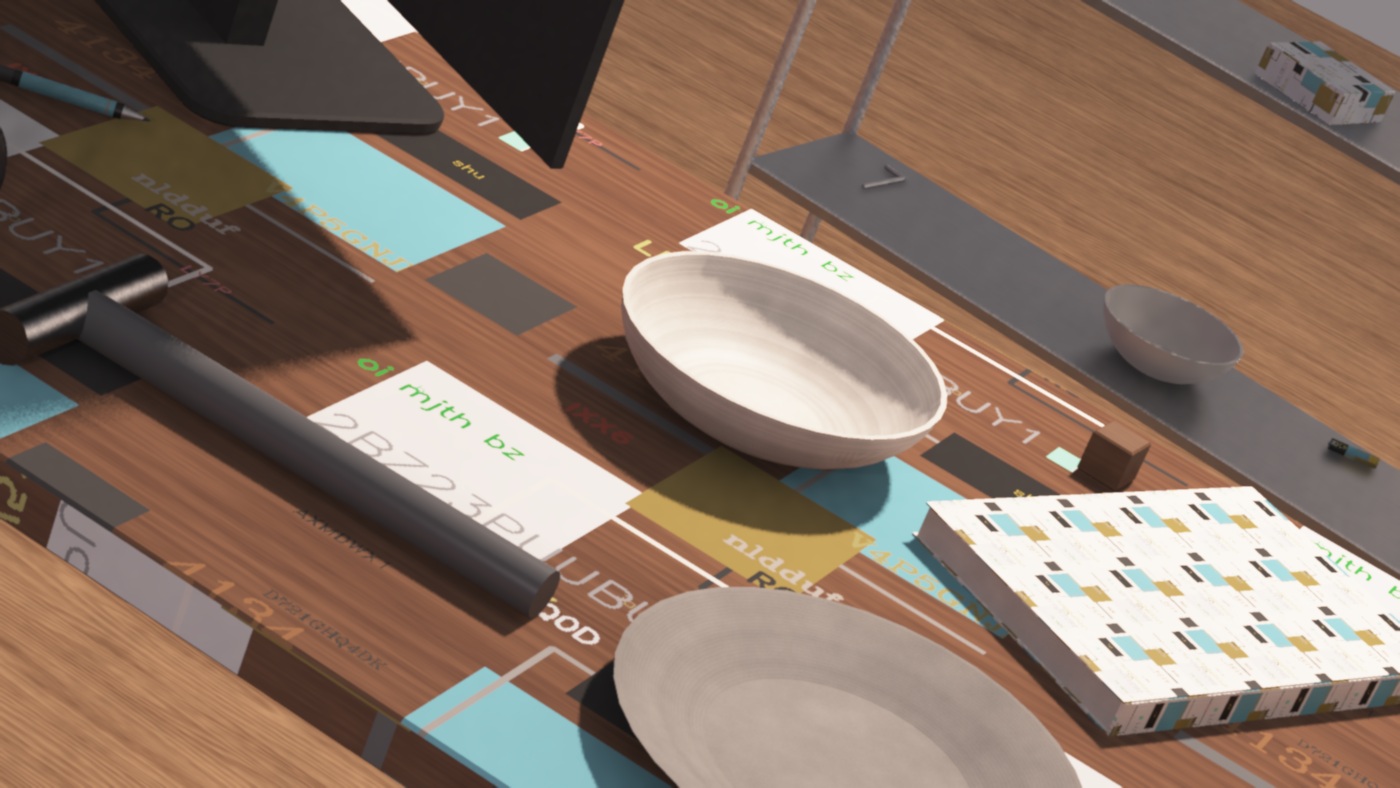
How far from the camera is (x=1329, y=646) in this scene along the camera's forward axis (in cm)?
169.6

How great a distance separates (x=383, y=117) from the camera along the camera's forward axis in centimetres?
187.9

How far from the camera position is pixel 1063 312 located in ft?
9.409

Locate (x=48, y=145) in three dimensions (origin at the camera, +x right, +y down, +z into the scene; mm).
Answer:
(-342, -131, 1728)

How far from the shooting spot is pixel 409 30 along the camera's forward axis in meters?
2.028

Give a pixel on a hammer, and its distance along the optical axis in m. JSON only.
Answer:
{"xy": [265, 423], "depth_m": 1.519}

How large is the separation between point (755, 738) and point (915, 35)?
3769mm

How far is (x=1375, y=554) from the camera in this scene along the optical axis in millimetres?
2663

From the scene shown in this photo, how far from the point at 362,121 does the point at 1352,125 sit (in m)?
1.049

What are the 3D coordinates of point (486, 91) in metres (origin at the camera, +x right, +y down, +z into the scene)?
(-0.113, -0.160, 1.735)

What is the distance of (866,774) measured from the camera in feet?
4.817

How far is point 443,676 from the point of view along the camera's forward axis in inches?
56.15

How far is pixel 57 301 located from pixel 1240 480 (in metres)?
1.395

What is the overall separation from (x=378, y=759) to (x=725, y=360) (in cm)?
44.0

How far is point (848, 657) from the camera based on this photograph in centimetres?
153.7

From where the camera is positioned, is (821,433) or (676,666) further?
(821,433)

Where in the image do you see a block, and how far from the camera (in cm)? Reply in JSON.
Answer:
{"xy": [1114, 455], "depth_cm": 180.7}

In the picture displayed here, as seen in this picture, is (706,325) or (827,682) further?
(706,325)

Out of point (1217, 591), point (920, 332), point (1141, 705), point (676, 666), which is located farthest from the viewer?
point (920, 332)
